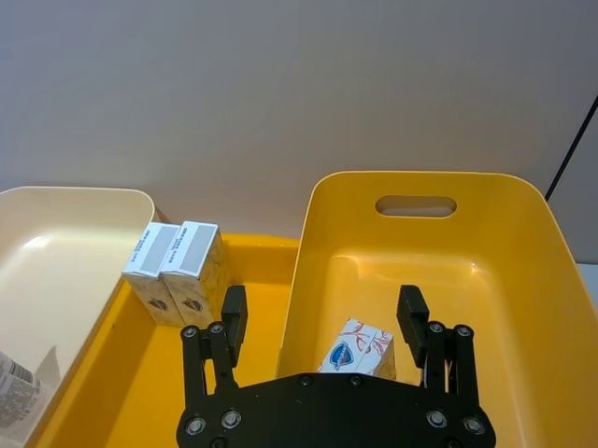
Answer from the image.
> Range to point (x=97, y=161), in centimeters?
Approximately 41.5cm.
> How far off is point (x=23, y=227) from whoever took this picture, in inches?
Approximately 19.3in.
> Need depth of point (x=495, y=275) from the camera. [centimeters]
Approximately 38.4cm.
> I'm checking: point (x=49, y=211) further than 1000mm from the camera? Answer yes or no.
No.
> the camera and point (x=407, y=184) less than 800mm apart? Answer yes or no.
Yes.
